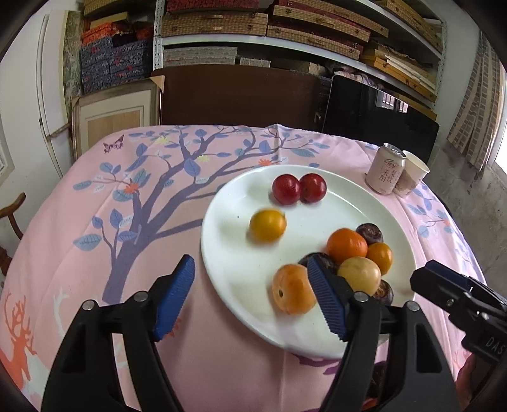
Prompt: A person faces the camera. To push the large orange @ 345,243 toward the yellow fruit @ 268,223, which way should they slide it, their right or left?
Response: right

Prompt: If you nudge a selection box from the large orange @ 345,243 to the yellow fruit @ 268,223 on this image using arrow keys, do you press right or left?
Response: left

